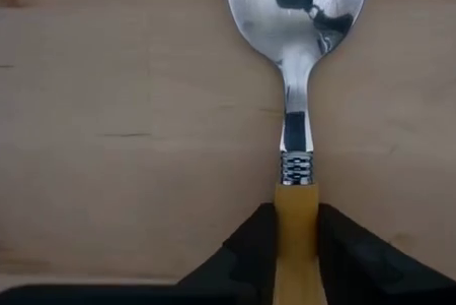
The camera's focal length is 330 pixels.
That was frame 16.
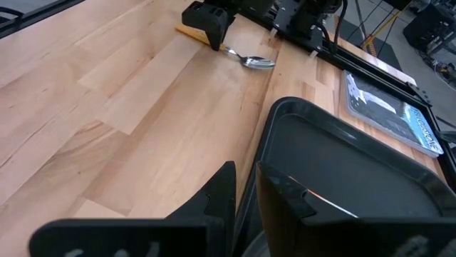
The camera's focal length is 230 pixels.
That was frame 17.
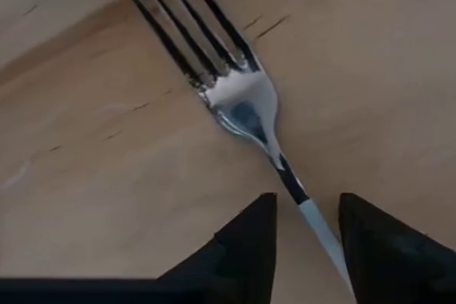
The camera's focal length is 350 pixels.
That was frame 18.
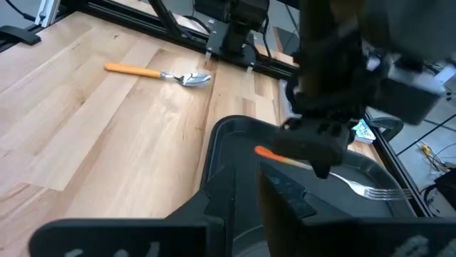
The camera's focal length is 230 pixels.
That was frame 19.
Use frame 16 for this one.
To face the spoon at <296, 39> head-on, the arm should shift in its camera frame up.
